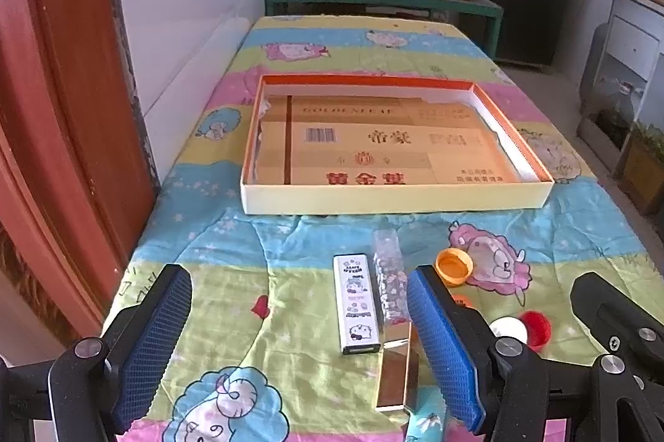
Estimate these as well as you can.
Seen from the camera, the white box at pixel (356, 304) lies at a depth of 9.9 in.
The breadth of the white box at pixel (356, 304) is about 1.1 in.
